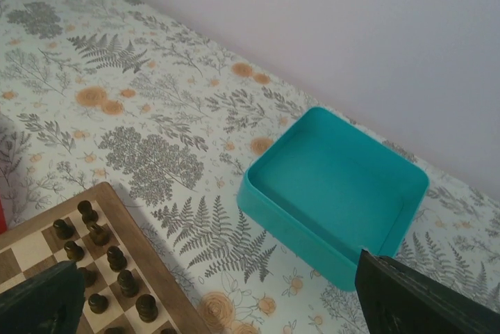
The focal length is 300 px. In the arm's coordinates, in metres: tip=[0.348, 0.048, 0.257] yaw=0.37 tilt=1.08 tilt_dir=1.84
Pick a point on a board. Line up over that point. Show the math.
Board: pixel (25, 250)
Going straight down, the gripper lands: below the image
Offset right in the image ≈ -0.172 m
Offset up in the image ≈ 0.081 m
Image right, in the arm's axes = (cos(yaw), sin(yaw)) = (cos(0.37), sin(0.37)) = (0.932, 0.362)
Image up, in the arm's axes = (-sin(yaw), cos(yaw)) = (-0.362, 0.932)
Move = offset right * image right + offset up * image up = -0.172 * (0.932, 0.362) + 0.081 * (-0.362, 0.932) = (-0.190, 0.013) m
Target = tip + move = (0.348, 0.048) + (-0.190, 0.013) = (0.158, 0.061) m
Length of the move = sqrt((-0.190)^2 + 0.013^2) = 0.190 m
Lined up to begin with (within 0.02 m)? 0.190 >= 0.02, so no
